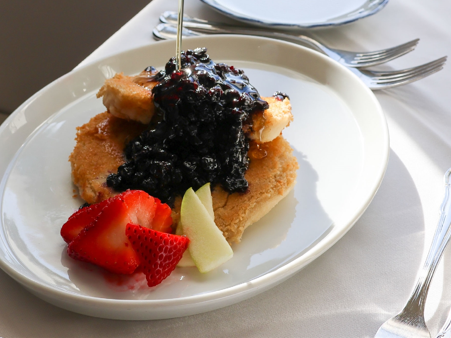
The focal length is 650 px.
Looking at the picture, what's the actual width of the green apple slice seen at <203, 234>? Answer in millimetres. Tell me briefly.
Just about 16 mm.
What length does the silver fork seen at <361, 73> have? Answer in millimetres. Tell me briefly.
229 mm.
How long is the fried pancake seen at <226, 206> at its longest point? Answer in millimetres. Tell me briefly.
136 mm end to end.
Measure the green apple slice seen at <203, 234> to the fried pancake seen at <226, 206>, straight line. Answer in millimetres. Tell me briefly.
Close to 36 mm.
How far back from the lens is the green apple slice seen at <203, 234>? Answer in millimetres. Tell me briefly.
I'd estimate 354 mm.
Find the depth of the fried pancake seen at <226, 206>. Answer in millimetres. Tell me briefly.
Looks like 386 mm.
